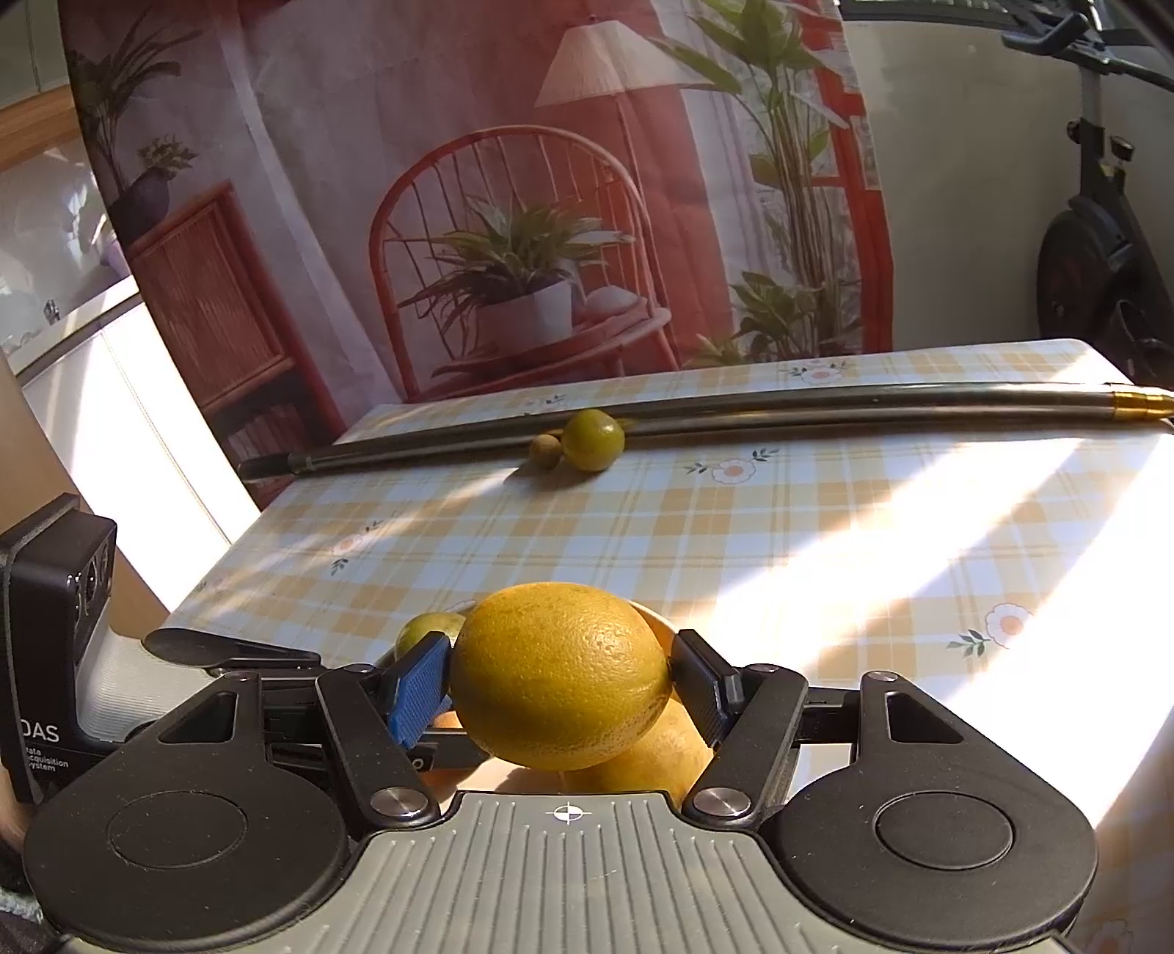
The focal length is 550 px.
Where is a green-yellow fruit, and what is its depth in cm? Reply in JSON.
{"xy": [593, 435], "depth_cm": 40.2}
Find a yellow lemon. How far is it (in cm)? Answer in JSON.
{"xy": [556, 674], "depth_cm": 11.5}
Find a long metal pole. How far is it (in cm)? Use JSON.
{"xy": [980, 402], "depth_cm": 31.1}
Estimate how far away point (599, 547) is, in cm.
35.2
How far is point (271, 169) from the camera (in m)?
0.558
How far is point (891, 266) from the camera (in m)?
0.837
